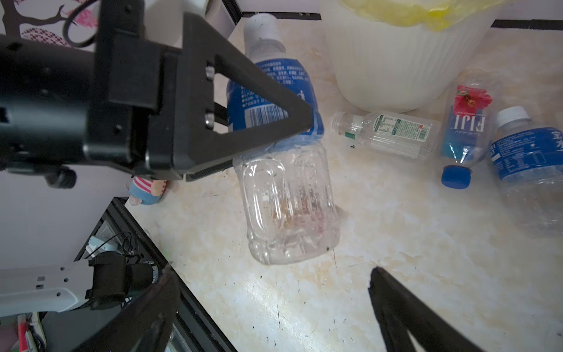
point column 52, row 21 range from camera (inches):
16.7
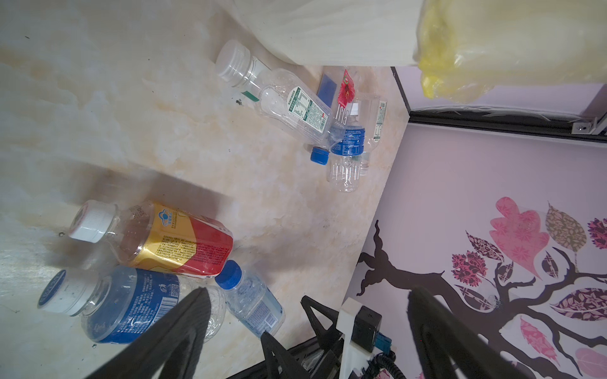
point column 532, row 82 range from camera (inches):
4.5
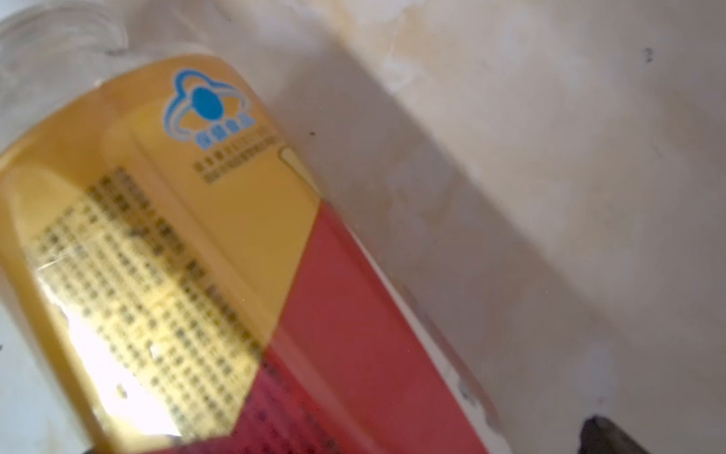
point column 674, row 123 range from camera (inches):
4.5
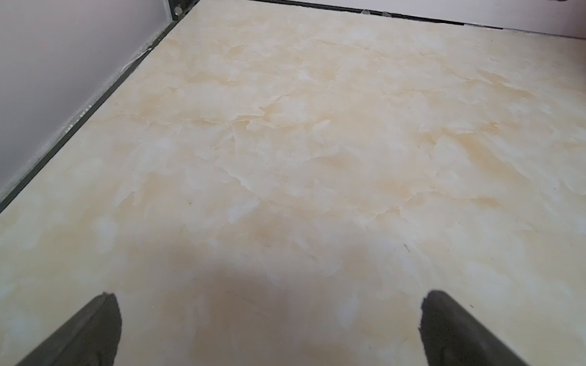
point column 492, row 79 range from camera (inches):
12.3
